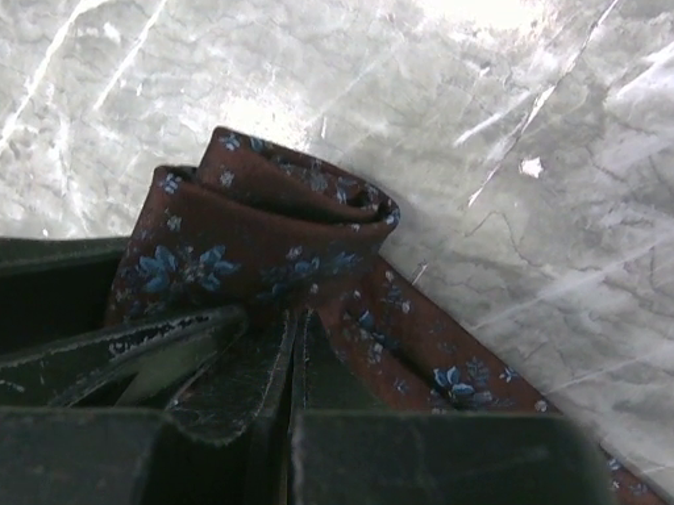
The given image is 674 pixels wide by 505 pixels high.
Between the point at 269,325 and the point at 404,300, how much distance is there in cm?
5.3

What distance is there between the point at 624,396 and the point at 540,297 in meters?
0.039

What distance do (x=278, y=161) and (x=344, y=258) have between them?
0.101ft

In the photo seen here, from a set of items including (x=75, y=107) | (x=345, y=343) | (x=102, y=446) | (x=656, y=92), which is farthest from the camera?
(x=75, y=107)

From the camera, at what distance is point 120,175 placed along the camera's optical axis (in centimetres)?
20.8

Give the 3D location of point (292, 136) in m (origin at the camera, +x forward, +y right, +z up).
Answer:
(0.176, -0.015, 0.039)

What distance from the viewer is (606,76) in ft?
0.455

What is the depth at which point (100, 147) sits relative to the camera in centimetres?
20.8

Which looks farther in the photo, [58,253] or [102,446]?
[58,253]

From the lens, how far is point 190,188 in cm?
10.9

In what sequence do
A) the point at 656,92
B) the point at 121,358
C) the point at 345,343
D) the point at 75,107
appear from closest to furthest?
1. the point at 121,358
2. the point at 656,92
3. the point at 345,343
4. the point at 75,107

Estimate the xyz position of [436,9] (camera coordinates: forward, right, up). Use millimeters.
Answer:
(149, 28, 69)

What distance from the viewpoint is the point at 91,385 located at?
9.7cm

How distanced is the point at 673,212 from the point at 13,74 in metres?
0.250

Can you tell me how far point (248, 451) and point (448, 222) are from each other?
0.394 ft

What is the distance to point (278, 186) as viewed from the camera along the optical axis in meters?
0.123

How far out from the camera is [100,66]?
0.198 meters

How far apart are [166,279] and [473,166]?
9.5 cm

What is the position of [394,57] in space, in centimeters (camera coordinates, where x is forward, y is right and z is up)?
(15.7, 1.7, 5.9)

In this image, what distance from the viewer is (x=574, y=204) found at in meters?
0.149

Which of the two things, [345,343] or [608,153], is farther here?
[345,343]

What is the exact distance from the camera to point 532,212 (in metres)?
0.154

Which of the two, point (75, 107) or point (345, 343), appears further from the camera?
point (75, 107)
